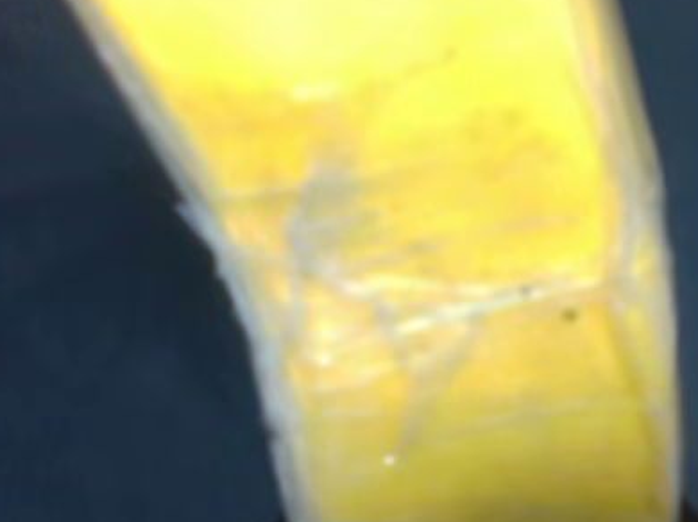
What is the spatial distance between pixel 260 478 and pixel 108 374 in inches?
1.96

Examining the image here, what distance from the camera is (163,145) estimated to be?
273mm

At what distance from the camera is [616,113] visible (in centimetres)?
26.5

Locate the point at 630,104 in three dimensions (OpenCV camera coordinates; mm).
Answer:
(70, -39, 266)

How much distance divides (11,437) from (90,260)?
0.178ft

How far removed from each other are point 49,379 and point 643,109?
0.556 ft

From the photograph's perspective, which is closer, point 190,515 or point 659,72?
point 659,72

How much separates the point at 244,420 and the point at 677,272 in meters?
0.12

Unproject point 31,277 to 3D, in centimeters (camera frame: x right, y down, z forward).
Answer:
(-8.1, 0.4, 28.4)

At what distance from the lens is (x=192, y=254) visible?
282mm

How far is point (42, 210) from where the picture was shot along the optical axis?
279 mm

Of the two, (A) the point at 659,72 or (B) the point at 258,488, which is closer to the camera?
(A) the point at 659,72

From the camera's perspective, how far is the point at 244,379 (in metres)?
0.29

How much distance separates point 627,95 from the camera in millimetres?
266

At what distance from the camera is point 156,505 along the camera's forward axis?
30.1 centimetres

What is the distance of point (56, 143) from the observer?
0.901 ft

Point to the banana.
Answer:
(437, 238)
